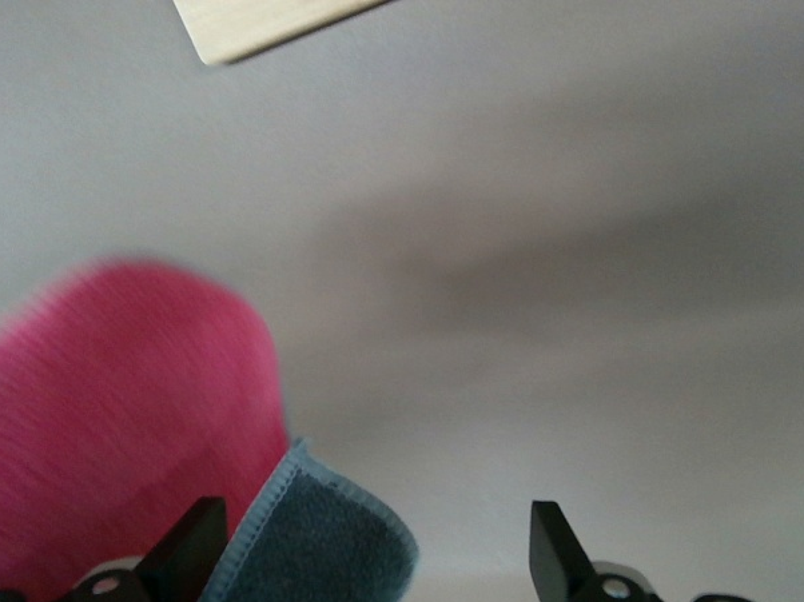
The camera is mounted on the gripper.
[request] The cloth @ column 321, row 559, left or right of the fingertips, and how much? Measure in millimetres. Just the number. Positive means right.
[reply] -18
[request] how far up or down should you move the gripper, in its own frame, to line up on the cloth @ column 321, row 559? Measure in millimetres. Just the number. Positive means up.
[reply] -9
